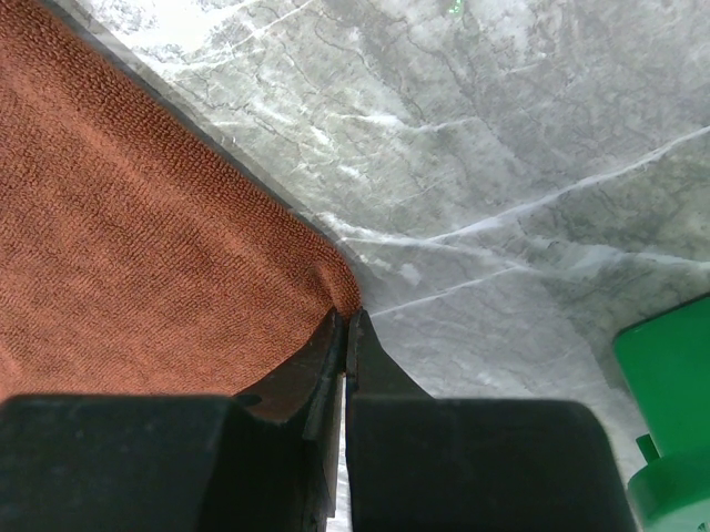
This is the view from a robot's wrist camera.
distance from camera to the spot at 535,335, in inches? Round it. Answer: 6 inches
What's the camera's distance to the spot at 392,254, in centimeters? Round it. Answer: 14 centimeters
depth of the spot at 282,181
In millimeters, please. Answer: 123 millimeters
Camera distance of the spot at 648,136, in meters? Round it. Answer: 0.11 meters
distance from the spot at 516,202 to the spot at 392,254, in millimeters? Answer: 39 millimeters
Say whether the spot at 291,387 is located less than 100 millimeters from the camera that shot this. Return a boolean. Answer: True
